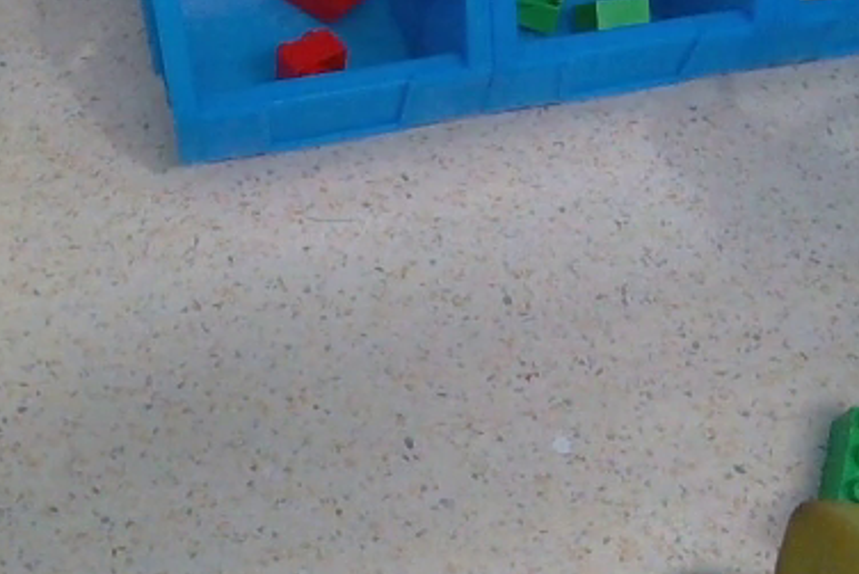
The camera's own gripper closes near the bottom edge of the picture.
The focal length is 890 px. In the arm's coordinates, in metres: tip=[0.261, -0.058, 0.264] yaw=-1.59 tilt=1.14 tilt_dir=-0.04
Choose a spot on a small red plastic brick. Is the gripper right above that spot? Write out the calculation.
Small red plastic brick: at (316, 53)
Where the gripper would land: below the picture
Error right in the picture ≈ 0.000 m
Error up in the picture ≈ 0.318 m
Picture right, in the arm's axes = (cos(yaw), sin(yaw)) = (cos(-1.59), sin(-1.59)) = (-0.019, -1.000)
Picture up, in the arm's axes = (-sin(yaw), cos(yaw)) = (1.000, -0.019)
Move = error right · picture right + error up · picture up = 0.000 · (-0.019, -1.000) + 0.318 · (1.000, -0.019) = (0.318, -0.006) m
New position = tip + move = (0.261, -0.058) + (0.318, -0.006) = (0.579, -0.064) m
Length of the move = √(0.318² + (-0.006)²) = 0.318 m
Lined up (within 0.02 m)? 0.318 ≥ 0.02, so no
